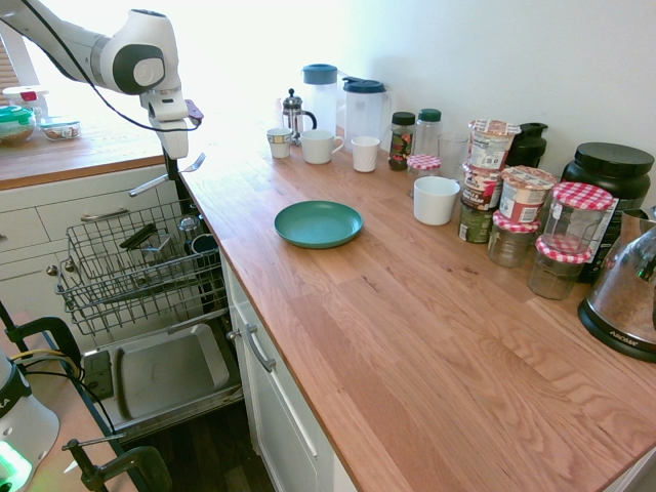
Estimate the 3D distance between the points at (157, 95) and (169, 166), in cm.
17.3
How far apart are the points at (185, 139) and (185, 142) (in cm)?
0.6
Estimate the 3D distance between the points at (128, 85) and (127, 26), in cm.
10.6
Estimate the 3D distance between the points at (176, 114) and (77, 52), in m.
0.180
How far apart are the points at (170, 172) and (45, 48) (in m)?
0.322
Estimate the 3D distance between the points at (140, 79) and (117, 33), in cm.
8.2
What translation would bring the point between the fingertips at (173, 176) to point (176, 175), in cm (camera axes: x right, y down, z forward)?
1.0, -0.1, -0.8
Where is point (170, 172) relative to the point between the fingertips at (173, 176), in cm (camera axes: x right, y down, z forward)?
0.2, -0.6, -2.2
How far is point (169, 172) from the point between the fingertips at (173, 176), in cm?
2.4
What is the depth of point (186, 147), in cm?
81.1
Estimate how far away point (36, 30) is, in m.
0.624
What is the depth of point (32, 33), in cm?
62.3
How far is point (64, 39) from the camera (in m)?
0.673
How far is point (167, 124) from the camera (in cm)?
78.0
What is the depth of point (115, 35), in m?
0.677
